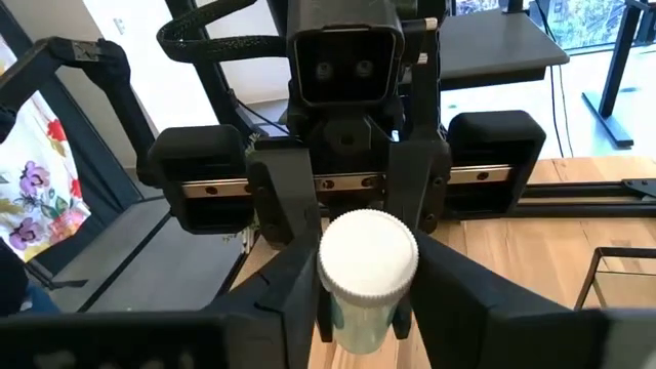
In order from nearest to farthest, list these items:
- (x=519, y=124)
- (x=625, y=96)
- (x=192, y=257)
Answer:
(x=519, y=124), (x=192, y=257), (x=625, y=96)

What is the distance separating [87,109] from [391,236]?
9.275ft

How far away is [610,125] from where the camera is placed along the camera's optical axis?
2.124m

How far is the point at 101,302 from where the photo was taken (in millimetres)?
1770

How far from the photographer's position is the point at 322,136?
0.531ft

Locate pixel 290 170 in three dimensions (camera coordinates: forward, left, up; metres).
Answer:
(0.150, 0.020, 0.007)

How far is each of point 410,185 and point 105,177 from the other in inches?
108.30

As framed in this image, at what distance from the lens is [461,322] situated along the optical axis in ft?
0.227

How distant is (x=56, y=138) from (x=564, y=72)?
3.768m

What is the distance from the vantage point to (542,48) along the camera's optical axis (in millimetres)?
832

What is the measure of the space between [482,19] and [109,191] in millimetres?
2539

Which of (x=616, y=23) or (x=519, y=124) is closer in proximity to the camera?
(x=519, y=124)

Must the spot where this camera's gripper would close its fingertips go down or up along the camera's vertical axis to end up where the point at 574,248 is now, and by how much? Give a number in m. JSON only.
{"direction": "down", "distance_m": 0.082}

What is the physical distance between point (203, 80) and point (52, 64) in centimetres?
25.8

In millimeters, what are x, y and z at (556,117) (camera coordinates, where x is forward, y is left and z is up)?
(2334, -1567, 480)

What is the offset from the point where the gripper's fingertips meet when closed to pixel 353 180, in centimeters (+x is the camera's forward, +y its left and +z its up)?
(5.3, 0.2, 2.1)

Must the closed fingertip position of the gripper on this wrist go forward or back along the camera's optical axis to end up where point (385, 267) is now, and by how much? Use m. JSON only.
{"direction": "back", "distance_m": 0.022}

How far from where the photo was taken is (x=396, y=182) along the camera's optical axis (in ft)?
0.465

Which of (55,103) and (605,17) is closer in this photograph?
(55,103)

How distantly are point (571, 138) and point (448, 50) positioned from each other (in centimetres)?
166.4

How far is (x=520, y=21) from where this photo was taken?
1.052m

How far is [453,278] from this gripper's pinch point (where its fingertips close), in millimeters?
40

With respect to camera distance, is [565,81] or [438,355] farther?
[565,81]

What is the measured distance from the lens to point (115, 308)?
1712 mm

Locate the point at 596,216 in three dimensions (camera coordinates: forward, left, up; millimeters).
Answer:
(559, -444, -54)

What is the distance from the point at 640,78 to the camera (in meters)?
2.496

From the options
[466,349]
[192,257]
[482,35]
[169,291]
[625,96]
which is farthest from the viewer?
[625,96]
